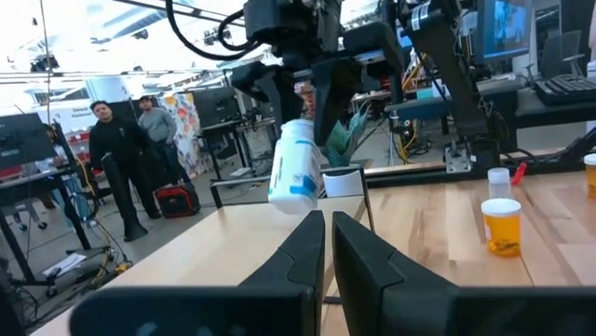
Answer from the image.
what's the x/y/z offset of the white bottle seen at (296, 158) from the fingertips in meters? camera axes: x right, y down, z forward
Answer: (-0.013, -0.029, 0.140)
